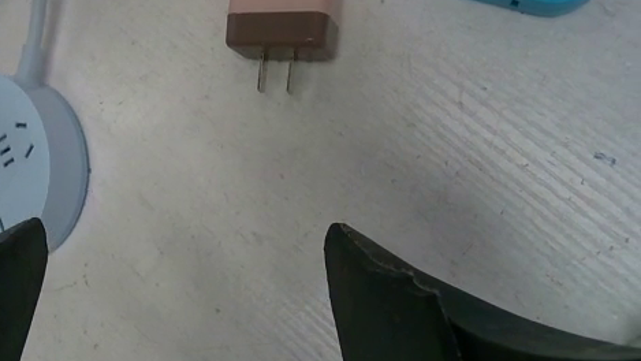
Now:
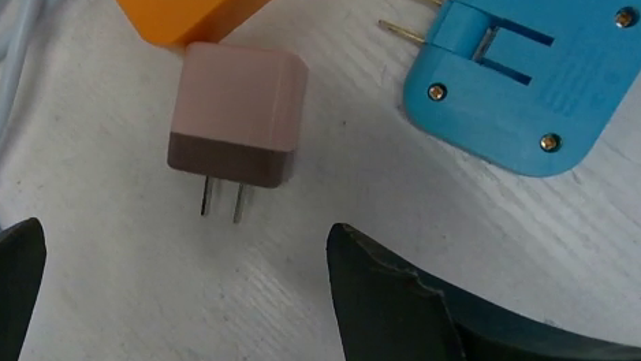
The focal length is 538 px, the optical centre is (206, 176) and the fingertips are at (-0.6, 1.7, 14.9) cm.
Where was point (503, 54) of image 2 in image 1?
out of view
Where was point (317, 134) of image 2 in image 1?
[359, 14]
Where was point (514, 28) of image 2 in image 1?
out of view
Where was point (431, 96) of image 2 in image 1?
out of view
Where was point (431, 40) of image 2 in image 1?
out of view
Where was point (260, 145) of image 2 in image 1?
[303, 9]
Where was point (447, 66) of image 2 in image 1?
out of view
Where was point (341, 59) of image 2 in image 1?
out of view
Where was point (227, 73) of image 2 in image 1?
out of view
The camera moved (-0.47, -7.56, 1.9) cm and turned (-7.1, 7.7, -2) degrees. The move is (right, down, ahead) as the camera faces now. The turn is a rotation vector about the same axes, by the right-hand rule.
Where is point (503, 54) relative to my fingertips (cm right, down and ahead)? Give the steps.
Match in image 1: out of view, so can't triangulate
Depth ≈ 16.1 cm
Right of the camera = (x - centre x) * depth / focal length = (503 - 206) * 16.1 / 538 = 8.9 cm
Down from the camera = (y - centre y) * depth / focal length = (54 - 176) * 16.1 / 538 = -3.7 cm
Offset = (right, down, depth) - fingertips = (8.9, -3.7, 16.1) - (-0.6, 1.7, 14.9) = (9.5, -5.4, 1.2) cm
Would closing now pinch that exact spot? no
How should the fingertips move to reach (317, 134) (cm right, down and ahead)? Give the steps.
Match in image 1: (359, 14)
Lens distortion: small
Without the rotation = (359, 14) rotated by (7.1, -7.7, 2) degrees = (295, -51)
Shift in y = -51 - 134 = -185 px
Pixels from centre = -51 - 176 = -227 px
Depth = (focal length * move down - pixels from centre * move ahead) / shift = (538 * (-7.56) - (-227) * 1.9) / (-185) = (-4067.28 - (-431.3)) / (-185) = -3635.98 / (-185) = 19.7 cm
Right of the camera = (x - centre x) * depth / focal length = (317 - 206) * 19.7 / 538 = 4.1 cm
Down from the camera = (y - centre y) * depth / focal length = (134 - 176) * 19.7 / 538 = -1.5 cm
Offset = (right, down, depth) - fingertips = (4.1, -1.5, 19.7) - (-0.6, 1.7, 14.9) = (4.7, -3.2, 4.8) cm
Would closing now pinch that exact spot? no
